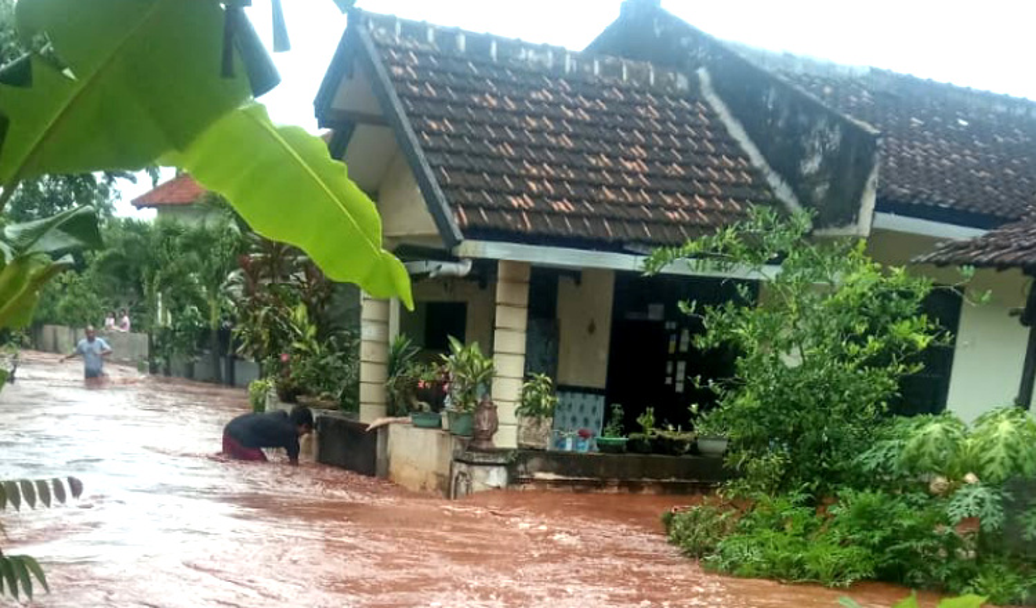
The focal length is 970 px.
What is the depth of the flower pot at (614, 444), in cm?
1006.2
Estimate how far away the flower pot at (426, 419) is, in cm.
1039.1
